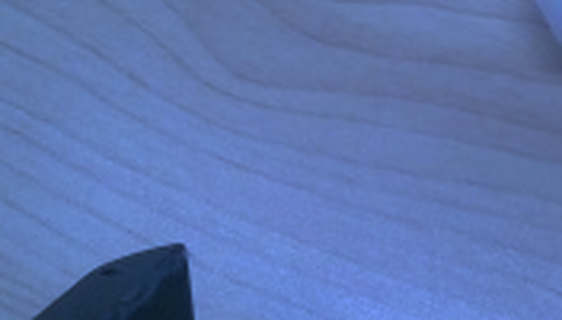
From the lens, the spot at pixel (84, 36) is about 14.7cm away.
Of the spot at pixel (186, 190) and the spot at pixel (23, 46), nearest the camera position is the spot at pixel (186, 190).
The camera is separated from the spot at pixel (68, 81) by 14.1cm.
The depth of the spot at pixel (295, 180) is 12.0cm.
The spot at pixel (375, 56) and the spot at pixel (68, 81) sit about 5.7cm from each other.
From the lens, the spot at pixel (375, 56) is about 13.2cm away.
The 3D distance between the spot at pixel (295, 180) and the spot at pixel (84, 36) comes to 5.5cm.
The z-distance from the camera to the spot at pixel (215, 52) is 13.9cm.
